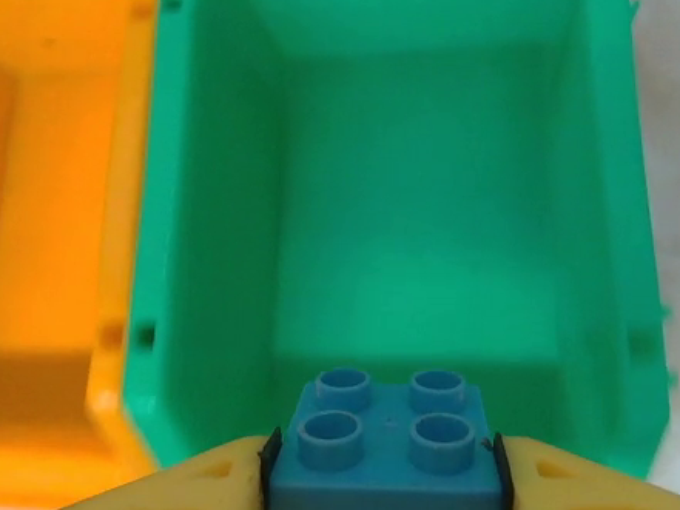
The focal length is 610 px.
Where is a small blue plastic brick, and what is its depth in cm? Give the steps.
Location: (384, 489)
Opposite edges: (272, 484), (500, 488)
Size in the image = sqrt((500 - 272)^2 + (488 - 484)^2) = 228 px
Physical size: about 2.9 cm
Distance from the camera = focal length * physical size / size in the image = 610 * 2.9 / 228 = 7.8 cm
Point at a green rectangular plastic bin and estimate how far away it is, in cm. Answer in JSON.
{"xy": [398, 182], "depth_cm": 22.3}
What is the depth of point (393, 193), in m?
0.22
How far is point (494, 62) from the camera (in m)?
0.23
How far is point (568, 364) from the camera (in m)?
0.19
